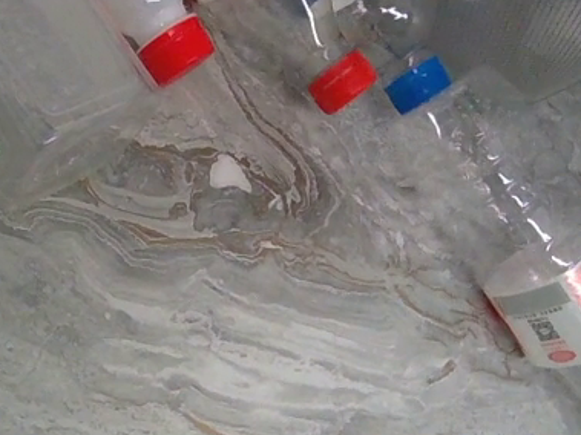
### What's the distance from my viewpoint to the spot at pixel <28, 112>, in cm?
17 cm

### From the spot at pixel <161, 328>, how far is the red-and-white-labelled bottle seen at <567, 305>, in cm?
20 cm

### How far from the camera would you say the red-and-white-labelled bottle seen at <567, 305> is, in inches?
12 in

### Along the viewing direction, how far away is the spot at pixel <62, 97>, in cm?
18 cm

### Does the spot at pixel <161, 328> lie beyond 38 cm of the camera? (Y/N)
N

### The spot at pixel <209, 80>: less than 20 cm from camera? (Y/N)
N

